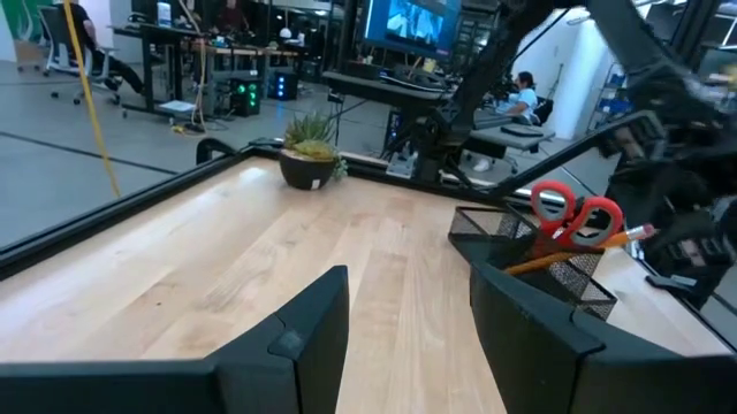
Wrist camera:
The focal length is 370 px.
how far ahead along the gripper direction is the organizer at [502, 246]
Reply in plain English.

To be level with the organizer at [502, 246], the gripper must still advance 313 mm.

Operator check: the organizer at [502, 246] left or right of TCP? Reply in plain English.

To reach the organizer at [502, 246], the hand has to go right.

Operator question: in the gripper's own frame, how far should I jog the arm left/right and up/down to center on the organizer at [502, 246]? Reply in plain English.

Aligning the claw with the organizer at [502, 246] in the gripper's frame takes 147 mm to the right and 140 mm down.

